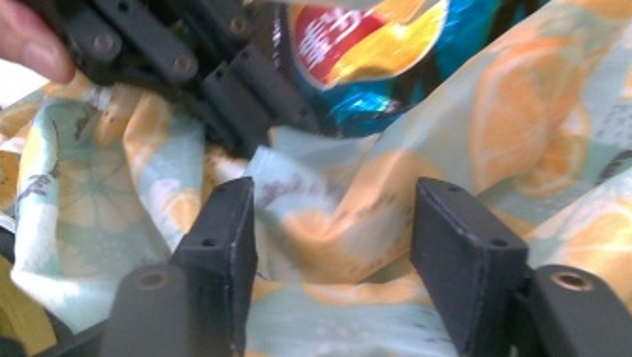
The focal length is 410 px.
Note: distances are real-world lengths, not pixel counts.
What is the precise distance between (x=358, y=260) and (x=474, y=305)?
48mm

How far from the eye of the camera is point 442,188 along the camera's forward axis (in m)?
0.098

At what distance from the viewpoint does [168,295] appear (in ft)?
0.201

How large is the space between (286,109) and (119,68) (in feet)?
0.202

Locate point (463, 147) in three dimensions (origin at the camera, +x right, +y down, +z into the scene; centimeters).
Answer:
(4.0, -0.8, 11.3)

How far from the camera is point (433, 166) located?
0.111 m

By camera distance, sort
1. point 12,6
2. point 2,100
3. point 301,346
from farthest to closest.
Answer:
1. point 2,100
2. point 12,6
3. point 301,346

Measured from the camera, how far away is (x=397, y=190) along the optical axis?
11.1 cm

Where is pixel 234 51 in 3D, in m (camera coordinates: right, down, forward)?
(-0.031, -0.048, 0.155)

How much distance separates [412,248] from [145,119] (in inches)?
4.28

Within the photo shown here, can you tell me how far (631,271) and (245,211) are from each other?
3.25 inches

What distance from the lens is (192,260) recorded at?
0.232ft

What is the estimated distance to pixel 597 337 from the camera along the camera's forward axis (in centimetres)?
5.8

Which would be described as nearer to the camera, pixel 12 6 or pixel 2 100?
pixel 12 6

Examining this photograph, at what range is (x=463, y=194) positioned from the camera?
0.096 metres

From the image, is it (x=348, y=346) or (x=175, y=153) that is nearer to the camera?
(x=348, y=346)

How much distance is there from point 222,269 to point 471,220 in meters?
0.049

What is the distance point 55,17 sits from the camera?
135mm

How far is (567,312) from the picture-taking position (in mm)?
62

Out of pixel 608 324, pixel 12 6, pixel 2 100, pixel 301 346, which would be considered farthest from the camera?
pixel 2 100

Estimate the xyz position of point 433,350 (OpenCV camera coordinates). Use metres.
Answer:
(0.023, 0.033, 0.079)

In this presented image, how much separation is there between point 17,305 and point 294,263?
0.234 metres

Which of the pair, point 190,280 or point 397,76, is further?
point 397,76
